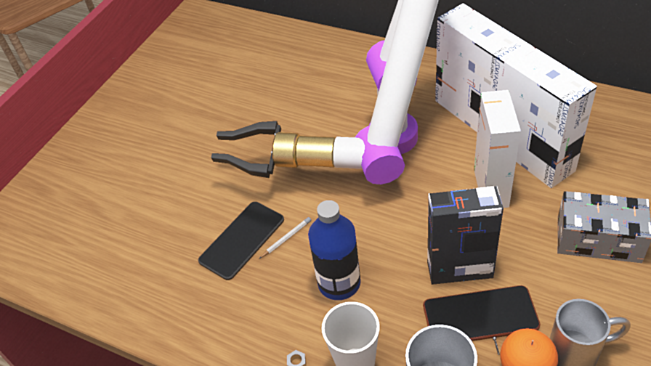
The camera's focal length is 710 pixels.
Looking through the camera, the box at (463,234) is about 99.0 centimetres away.
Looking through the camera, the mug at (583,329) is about 99.1 centimetres away.
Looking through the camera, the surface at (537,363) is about 91.6 centimetres away.
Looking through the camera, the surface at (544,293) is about 105.2 centimetres away.
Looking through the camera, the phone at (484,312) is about 103.2 centimetres away.
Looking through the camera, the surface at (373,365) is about 98.4 centimetres away.
